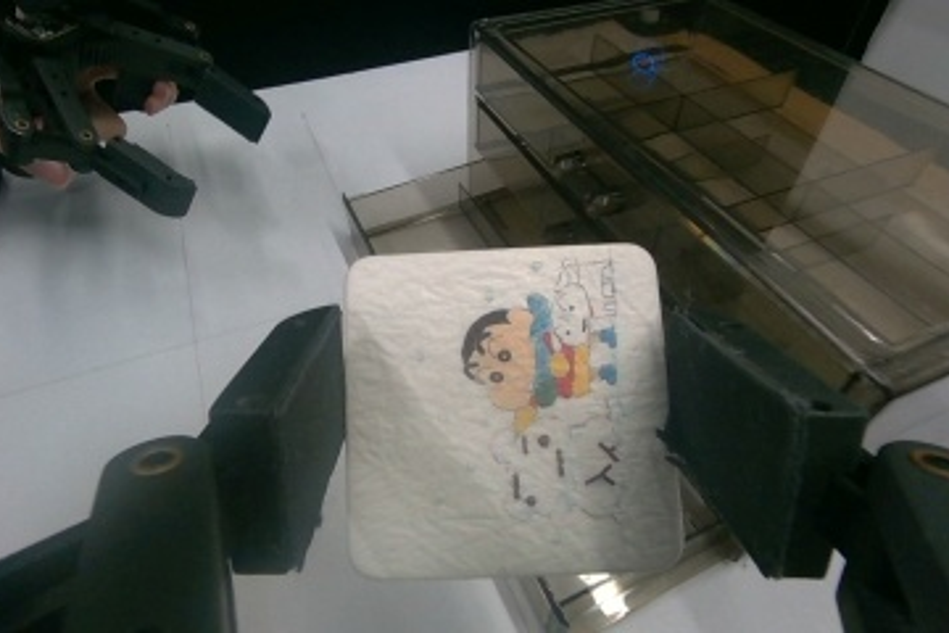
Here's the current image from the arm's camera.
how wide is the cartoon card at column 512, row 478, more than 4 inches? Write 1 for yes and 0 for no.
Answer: 0
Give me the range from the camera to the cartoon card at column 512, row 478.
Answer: 9.5 centimetres
